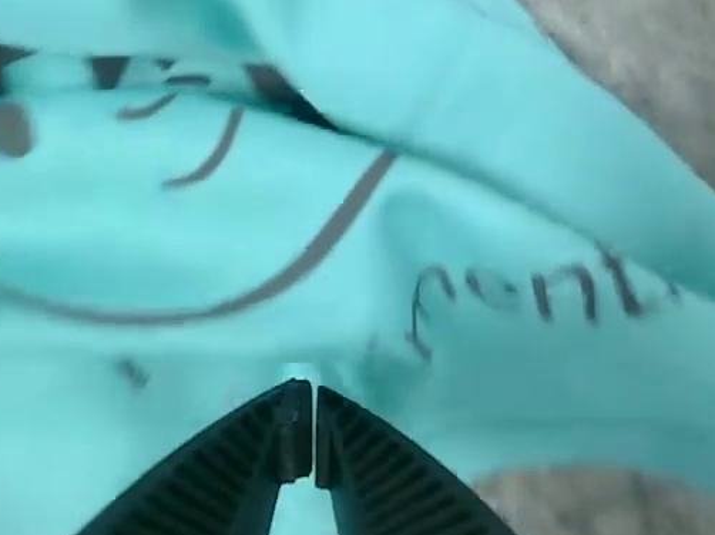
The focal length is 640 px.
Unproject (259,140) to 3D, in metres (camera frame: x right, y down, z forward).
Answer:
(-0.021, -0.027, 0.137)

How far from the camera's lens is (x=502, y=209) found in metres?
0.14

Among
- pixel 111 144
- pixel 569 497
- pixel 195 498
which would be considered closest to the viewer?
pixel 195 498

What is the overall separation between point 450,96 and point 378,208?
29 mm

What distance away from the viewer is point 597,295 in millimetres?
150

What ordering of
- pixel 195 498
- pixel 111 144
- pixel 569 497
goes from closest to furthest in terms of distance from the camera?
pixel 195 498, pixel 111 144, pixel 569 497

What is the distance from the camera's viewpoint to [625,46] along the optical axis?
148 mm

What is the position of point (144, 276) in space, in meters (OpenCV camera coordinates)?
(-0.048, 0.002, 0.144)

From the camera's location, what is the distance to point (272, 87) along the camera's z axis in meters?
0.14

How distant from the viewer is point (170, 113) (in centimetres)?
13.5

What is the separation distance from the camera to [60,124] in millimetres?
133

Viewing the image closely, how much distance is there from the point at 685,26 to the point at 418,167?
0.227ft

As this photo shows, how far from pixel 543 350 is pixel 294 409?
0.07 metres

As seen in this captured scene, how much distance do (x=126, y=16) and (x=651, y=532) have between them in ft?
0.62

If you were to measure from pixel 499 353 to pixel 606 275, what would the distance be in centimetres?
3.0

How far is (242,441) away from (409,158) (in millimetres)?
71

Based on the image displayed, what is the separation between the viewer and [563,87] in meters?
0.14

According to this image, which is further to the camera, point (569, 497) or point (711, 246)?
point (569, 497)

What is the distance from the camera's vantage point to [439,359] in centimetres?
15.3

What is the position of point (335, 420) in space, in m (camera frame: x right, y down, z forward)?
(-0.004, 0.029, 0.121)

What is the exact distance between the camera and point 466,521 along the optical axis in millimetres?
91

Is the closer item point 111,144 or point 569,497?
point 111,144
